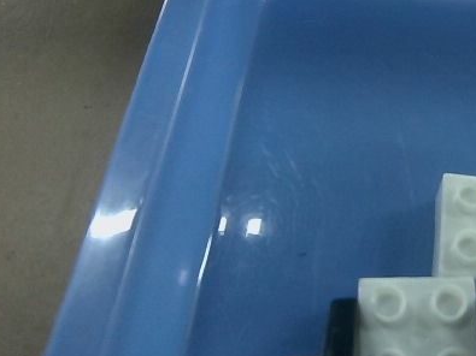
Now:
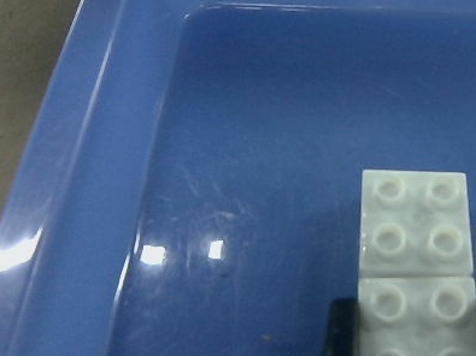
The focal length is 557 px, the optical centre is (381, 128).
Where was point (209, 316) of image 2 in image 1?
[288, 293]
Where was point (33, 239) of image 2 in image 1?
[132, 210]
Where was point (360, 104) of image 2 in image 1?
[435, 94]
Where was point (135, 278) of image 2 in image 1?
[219, 251]
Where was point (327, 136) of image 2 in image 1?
[401, 124]
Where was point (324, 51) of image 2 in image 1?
[399, 39]
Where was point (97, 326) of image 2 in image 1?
[183, 295]
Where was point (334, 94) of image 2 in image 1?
[409, 83]
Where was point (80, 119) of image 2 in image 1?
[173, 96]
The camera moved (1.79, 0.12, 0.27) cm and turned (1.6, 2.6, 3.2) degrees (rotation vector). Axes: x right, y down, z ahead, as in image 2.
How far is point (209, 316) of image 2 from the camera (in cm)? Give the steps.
In image 1: (288, 293)
Lens distortion: small
Corrected for the turn = (288, 293) rotated by (-1.6, -2.6, -3.2) degrees = (271, 317)
Shift in x = 271 - 209 = 62 px
Pixels from centre = 271 - 381 = -110 px
Depth = (focal length × move right - pixels from centre × move ahead) / shift = (557 × 1.79 - (-110) × 0.27) / 62 = (997.03 - (-29.7)) / 62 = 1026.73 / 62 = 16.6 cm
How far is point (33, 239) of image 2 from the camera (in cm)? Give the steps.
In image 1: (132, 210)
Lens distortion: small
Corrected for the turn = (132, 210) rotated by (-1.6, -2.6, -3.2) degrees = (105, 243)
Shift in x = 105 - 33 = 72 px
Pixels from centre = 105 - 381 = -276 px
Depth = (focal length × move right - pixels from centre × move ahead) / shift = (557 × 1.79 - (-276) × 0.27) / 72 = (997.03 - (-74.52)) / 72 = 1071.55 / 72 = 14.9 cm
